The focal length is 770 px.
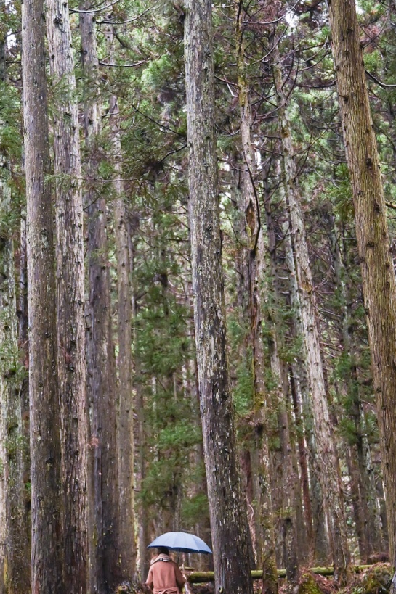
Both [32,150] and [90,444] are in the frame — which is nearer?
[32,150]

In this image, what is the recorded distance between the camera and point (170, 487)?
79.1 feet

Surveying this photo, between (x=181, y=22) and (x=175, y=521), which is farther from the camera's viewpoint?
(x=175, y=521)

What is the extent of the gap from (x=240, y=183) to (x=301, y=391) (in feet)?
38.7

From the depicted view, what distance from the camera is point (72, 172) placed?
13.1 meters

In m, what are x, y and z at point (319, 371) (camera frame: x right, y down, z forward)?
(2.50, 1.57, 16.05)

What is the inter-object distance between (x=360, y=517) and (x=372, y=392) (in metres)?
3.93

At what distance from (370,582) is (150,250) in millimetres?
17699

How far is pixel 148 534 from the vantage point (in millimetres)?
31275

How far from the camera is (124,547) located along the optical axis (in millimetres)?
17423

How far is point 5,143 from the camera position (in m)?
11.9

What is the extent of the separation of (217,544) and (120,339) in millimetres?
15193

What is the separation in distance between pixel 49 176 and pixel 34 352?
6.53ft

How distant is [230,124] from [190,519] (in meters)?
13.7

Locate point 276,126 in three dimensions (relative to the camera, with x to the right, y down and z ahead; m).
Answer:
(2.06, -4.53, 21.03)

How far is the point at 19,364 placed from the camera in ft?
44.5

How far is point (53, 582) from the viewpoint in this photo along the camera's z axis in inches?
299

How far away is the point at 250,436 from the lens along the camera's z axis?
16.0 m

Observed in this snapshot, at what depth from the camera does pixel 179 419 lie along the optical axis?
2522 cm

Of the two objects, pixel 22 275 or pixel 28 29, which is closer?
pixel 28 29

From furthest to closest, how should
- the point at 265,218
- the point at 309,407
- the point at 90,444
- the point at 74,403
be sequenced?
the point at 309,407 → the point at 265,218 → the point at 90,444 → the point at 74,403

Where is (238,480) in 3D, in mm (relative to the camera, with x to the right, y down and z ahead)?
(335, 1526, 6298)

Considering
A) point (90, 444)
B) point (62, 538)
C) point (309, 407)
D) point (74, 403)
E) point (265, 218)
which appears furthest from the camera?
point (309, 407)
